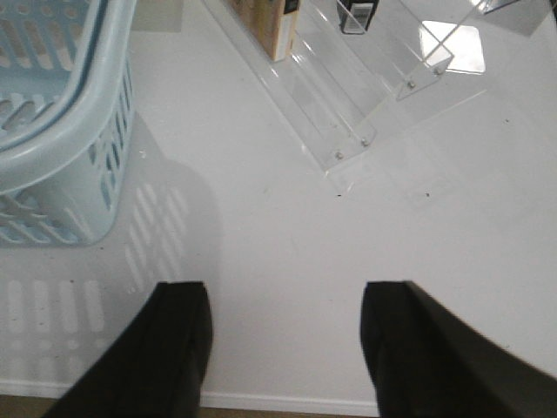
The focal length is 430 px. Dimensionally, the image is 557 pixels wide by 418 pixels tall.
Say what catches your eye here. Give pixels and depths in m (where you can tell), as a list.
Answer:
- tan box [283, 30]: 0.432 m
- clear stepped rack [365, 87]

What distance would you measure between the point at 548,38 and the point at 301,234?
425 millimetres

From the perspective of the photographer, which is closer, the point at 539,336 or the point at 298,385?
the point at 298,385

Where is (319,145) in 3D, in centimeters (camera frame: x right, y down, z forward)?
(4.4, -5.3, 42.9)

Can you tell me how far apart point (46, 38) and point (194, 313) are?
369mm

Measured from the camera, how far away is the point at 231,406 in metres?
0.32

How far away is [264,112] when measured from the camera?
17.33 inches

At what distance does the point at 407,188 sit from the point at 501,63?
0.738 ft

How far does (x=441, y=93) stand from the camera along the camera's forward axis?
1.569ft

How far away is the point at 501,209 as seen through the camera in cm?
41.8

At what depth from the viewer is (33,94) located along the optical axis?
1.353 ft

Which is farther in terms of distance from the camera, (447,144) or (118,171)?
(447,144)

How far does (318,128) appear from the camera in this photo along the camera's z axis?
43.8 cm

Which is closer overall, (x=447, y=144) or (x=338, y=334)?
(x=338, y=334)

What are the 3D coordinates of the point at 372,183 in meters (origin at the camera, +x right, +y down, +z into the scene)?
(0.094, -0.015, 0.416)

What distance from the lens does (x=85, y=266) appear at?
352 millimetres

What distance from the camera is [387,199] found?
1.341ft

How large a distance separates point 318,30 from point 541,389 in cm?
47.1
